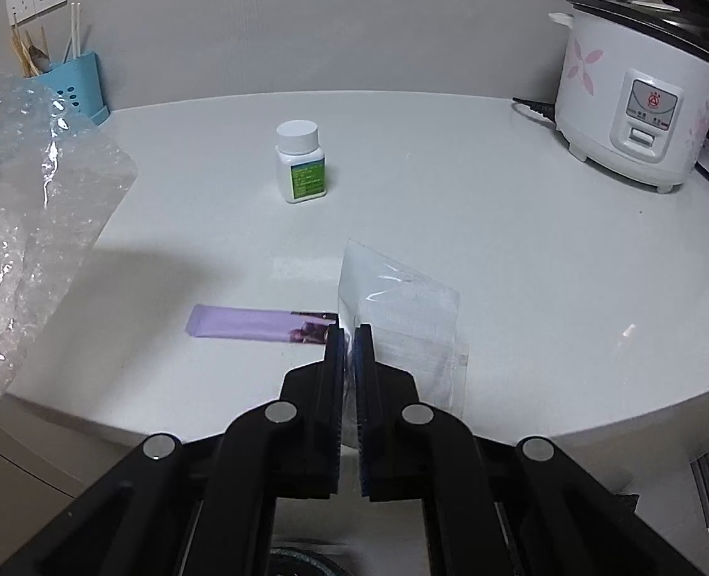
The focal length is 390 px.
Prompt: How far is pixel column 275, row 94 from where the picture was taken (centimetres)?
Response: Close to 56.2 centimetres.

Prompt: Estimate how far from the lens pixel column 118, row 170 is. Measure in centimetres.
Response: Depth: 15.7 centimetres.

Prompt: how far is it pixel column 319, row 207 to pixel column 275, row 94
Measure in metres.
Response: Best guess: 0.336 metres.

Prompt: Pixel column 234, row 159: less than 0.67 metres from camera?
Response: Yep.

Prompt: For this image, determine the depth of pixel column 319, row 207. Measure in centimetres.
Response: Its depth is about 34.5 centimetres.

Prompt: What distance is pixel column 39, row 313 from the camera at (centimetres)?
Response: Roughly 13.4 centimetres.

